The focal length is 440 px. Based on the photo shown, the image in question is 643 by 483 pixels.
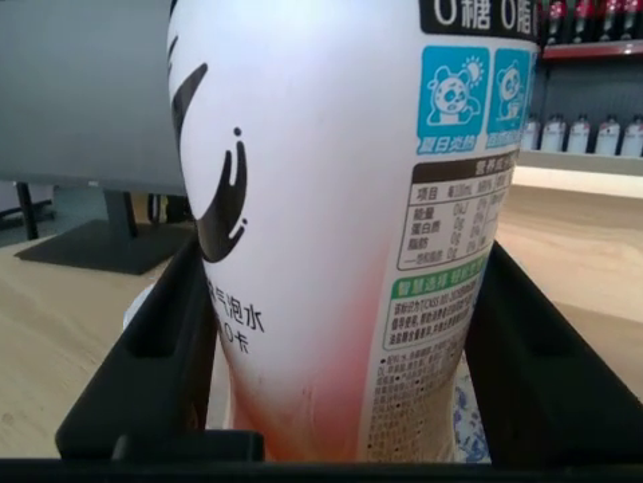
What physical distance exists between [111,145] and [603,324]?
0.668m

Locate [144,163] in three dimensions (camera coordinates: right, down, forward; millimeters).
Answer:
(-250, -110, 607)

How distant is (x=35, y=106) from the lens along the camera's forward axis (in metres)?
0.654

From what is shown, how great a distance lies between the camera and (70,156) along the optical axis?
0.651 meters

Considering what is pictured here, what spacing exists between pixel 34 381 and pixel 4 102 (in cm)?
47.8

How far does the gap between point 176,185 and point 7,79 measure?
1.125 ft

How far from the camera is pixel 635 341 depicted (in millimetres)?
480

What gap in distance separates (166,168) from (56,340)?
0.256 m

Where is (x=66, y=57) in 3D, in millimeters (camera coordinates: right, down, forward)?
(-373, -269, 622)

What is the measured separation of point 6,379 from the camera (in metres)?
0.442

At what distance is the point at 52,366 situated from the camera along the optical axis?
462 mm

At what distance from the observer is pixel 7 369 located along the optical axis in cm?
45.6

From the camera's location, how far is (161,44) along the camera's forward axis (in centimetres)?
58.1

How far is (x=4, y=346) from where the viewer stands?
49.6cm

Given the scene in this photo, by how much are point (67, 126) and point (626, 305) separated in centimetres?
76.5

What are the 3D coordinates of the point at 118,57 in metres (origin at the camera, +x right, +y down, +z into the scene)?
(-0.283, -0.257, 0.598)

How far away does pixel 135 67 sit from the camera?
59.2 centimetres

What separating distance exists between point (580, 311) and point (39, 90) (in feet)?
2.611
